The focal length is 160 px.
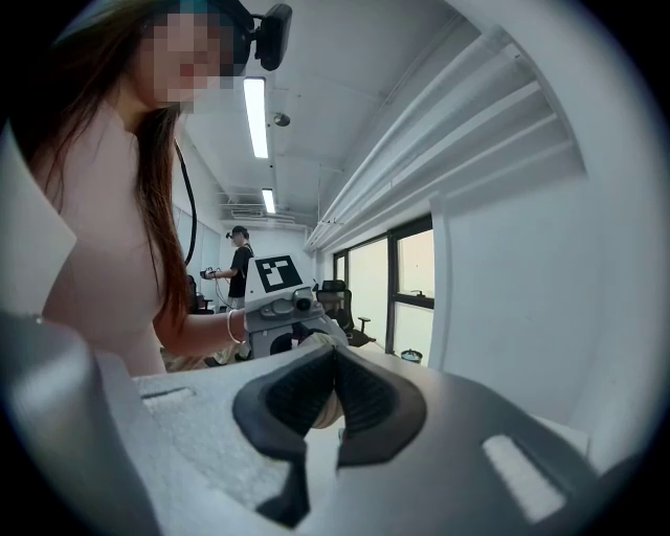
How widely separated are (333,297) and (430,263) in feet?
4.86

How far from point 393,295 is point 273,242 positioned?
4.39 meters

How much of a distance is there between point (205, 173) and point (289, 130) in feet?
8.16

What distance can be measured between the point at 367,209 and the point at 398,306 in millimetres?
1323

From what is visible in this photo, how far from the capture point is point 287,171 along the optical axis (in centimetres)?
301.0

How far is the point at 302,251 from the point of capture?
5.43 metres

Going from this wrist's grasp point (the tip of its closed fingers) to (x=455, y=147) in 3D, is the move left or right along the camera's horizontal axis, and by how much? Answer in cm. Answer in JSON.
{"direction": "right", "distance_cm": 80.7}

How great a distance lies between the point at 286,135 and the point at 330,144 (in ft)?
2.44

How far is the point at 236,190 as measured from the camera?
365.5 cm

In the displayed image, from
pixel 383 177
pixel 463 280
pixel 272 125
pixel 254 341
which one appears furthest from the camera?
pixel 272 125

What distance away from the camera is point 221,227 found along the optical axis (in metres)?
4.33

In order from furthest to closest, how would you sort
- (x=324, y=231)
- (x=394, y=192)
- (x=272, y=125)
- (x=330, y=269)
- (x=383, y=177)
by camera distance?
(x=330, y=269) > (x=324, y=231) > (x=272, y=125) > (x=394, y=192) > (x=383, y=177)

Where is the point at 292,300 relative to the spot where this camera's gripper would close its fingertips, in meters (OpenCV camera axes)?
(-0.050, -0.008, 0.095)

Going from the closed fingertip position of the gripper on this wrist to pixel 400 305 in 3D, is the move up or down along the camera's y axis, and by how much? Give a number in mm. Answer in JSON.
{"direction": "down", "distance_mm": 445}

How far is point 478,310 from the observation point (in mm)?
750

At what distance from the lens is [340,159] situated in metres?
2.65

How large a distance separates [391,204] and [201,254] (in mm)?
4404

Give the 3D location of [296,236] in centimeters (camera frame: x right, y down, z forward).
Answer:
(-136.0, -106.8, 537.6)

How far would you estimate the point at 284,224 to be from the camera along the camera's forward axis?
4967 mm

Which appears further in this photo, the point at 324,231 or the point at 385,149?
the point at 324,231

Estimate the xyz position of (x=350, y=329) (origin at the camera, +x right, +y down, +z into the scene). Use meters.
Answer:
(0.194, 0.843, 2.035)

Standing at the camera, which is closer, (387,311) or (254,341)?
(254,341)

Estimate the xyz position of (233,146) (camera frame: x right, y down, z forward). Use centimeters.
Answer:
(-181.8, -215.9, 212.4)

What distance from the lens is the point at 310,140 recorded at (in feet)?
7.18

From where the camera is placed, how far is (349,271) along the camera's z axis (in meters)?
3.67

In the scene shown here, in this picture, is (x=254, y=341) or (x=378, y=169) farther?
(x=378, y=169)

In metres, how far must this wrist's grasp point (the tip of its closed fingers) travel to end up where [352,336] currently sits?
1.86
